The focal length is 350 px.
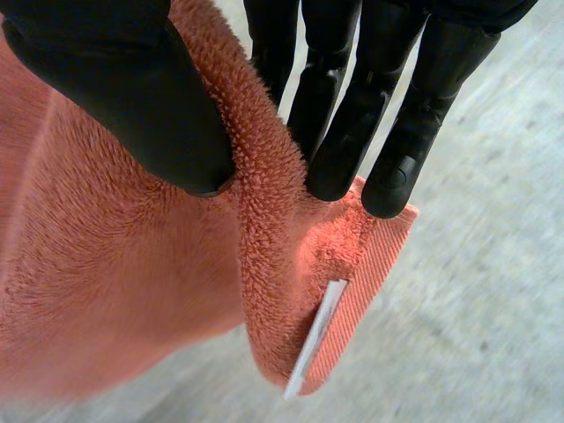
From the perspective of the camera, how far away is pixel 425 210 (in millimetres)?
573

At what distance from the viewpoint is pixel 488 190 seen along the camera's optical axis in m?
0.58

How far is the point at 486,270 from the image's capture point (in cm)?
52.5

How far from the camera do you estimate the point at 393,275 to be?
0.54m

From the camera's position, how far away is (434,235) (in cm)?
55.4

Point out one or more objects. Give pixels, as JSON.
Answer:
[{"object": "white label", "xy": [316, 334]}]

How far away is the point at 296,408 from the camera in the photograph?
1.563ft

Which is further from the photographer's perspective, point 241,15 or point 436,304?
point 241,15

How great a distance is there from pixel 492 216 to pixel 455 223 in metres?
0.06

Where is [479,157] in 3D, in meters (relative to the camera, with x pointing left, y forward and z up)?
(-0.354, 0.608, 0.090)

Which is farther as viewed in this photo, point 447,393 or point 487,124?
point 487,124

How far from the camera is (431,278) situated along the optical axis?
528 millimetres

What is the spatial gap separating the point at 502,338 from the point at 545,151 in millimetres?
344

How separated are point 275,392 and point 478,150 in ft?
1.73

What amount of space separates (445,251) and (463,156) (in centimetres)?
18.7

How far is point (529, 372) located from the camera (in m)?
0.47

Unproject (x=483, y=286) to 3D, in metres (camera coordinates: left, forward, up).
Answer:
(-0.306, 0.516, -0.117)
